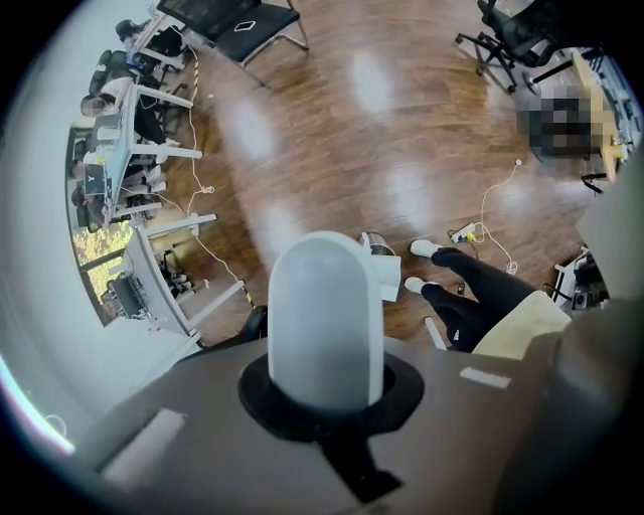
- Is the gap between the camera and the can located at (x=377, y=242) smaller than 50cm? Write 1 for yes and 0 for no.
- 0
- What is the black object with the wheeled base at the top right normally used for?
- It is an office chair, normally used for sitting at a desk.
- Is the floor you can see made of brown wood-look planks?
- Yes, it is.
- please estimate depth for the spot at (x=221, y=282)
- It's roughly 151.4cm from the lens.
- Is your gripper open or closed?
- I can't tell, because no gripper jaws can be clearly made out in this view.
